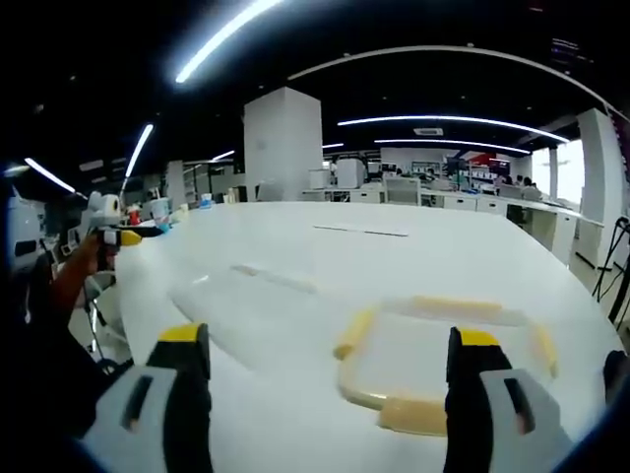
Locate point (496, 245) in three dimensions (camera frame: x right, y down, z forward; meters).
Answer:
(0.433, 0.015, 0.395)

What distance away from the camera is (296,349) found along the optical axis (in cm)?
17.7

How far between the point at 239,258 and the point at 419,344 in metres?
0.38

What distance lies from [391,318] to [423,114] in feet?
16.61

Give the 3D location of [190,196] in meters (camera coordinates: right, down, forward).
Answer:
(-3.982, -1.270, 5.072)

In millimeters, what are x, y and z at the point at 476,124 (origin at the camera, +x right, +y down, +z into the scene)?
(4115, -3138, 3874)

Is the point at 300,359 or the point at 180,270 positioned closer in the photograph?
the point at 300,359

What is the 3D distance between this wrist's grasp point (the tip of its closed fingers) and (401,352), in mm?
81

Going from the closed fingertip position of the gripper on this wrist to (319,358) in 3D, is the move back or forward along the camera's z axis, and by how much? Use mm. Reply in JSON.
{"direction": "forward", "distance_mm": 38}

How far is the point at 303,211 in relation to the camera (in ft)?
3.27

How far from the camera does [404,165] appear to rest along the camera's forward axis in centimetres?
559.9

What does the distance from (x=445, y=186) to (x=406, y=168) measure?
10.876 feet

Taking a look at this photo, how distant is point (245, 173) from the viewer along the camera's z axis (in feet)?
11.54

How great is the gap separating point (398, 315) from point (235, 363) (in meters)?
0.18

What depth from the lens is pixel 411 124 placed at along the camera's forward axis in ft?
15.92

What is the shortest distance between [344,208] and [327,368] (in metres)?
0.90

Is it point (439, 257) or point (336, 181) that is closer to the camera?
point (439, 257)

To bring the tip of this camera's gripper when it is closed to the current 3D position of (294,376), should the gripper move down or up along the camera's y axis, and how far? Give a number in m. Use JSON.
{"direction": "down", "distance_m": 0.059}

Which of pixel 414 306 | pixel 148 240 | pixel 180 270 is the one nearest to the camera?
pixel 414 306

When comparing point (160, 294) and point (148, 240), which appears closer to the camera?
point (160, 294)

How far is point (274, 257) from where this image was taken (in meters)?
0.42

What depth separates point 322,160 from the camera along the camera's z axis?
375.8 cm

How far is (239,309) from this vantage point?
9.40 inches

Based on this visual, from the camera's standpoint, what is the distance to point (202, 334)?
3.25 inches

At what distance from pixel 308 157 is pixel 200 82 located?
2.39 meters

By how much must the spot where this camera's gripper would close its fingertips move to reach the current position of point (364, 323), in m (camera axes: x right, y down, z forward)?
(0.031, 0.035, 0.081)

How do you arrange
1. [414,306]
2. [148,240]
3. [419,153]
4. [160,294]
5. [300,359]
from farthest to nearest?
[419,153] → [148,240] → [160,294] → [414,306] → [300,359]
